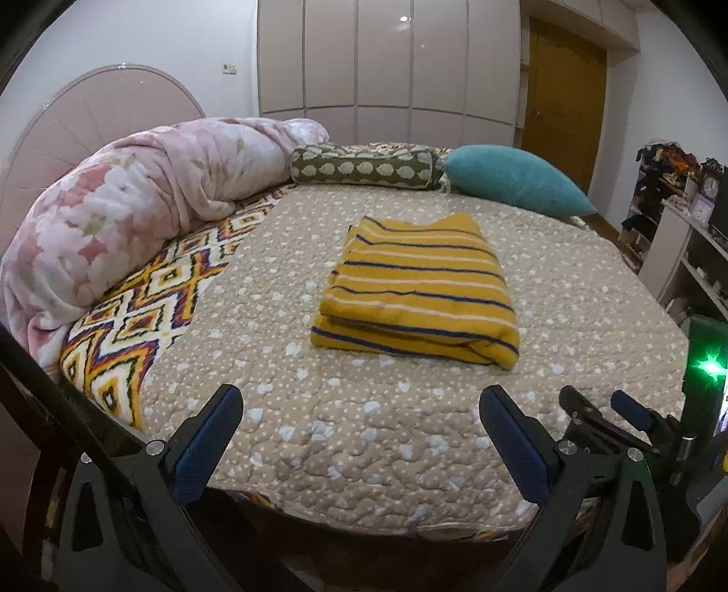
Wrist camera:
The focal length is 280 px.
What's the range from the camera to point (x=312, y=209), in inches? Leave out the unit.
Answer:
23.1
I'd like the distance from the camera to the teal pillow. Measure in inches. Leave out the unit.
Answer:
22.1
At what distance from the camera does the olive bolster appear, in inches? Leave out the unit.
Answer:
26.2
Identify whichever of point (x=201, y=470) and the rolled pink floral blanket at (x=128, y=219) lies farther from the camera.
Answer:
rolled pink floral blanket at (x=128, y=219)
